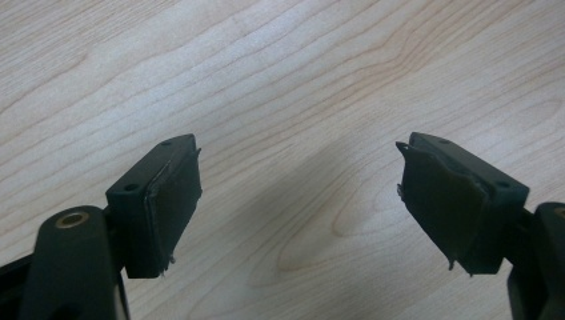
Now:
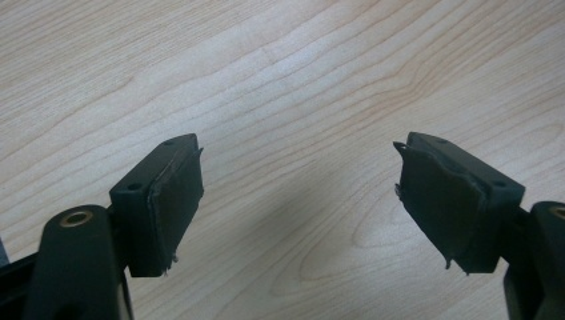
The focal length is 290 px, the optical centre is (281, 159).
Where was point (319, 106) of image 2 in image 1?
[297, 83]
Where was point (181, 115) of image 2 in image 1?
[144, 97]
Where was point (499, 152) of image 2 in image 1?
[491, 131]
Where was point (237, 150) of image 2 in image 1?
[208, 135]
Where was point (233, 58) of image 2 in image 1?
[200, 29]
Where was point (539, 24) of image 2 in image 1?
out of view
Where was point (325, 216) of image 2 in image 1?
[304, 204]
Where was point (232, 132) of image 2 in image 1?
[201, 116]
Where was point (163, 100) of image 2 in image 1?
[123, 81]
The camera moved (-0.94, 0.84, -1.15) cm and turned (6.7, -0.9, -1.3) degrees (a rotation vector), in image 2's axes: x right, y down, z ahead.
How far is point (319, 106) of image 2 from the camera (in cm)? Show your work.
Same point in image 1: (297, 83)
Lens distortion: small
Corrected for the turn = (297, 83) rotated by (-6.7, 0.9, 1.3) degrees = (302, 119)
Disparity in x = 302 - 319 = -17 px
Pixels from centre = 302 - 281 = 21 px
Depth = (focal length × move right - pixels from centre × move ahead) / disparity = (290 × (-0.94) - 21 × (-1.15)) / (-17) = (-272.6 - (-24.15)) / (-17) = -248.45 / (-17) = 14.6 cm
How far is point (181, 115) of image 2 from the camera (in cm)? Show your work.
Same point in image 1: (144, 97)
Lens distortion: small
Corrected for the turn = (144, 97) rotated by (-6.7, 0.9, 1.3) degrees = (153, 129)
Disparity in x = 153 - 181 = -28 px
Pixels from centre = 153 - 281 = -128 px
Depth = (focal length × move right - pixels from centre × move ahead) / disparity = (290 × (-0.94) - (-128) × (-1.15)) / (-28) = (-272.6 - 147.2) / (-28) = -419.8 / (-28) = 15.0 cm
